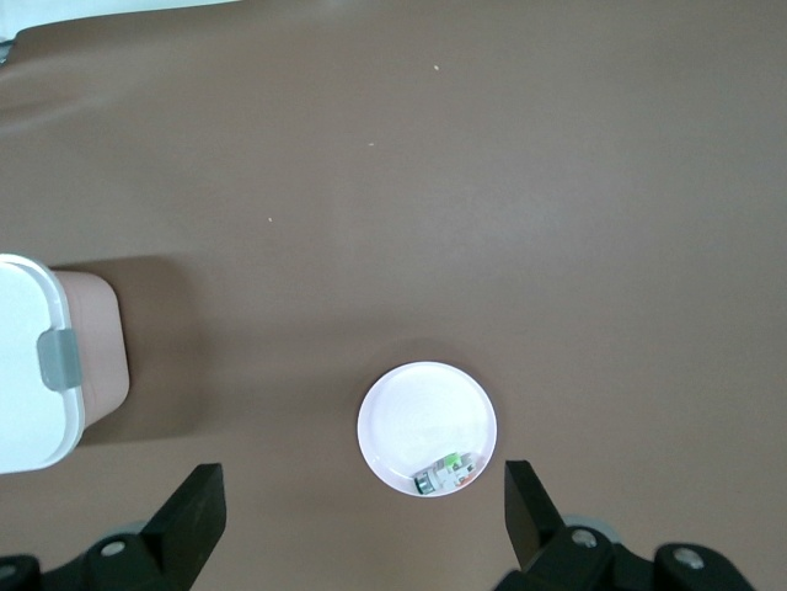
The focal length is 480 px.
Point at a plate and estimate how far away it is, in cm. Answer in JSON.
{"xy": [424, 415], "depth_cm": 63.8}
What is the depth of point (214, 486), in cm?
14.1
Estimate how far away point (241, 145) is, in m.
0.63
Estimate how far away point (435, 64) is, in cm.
61.0
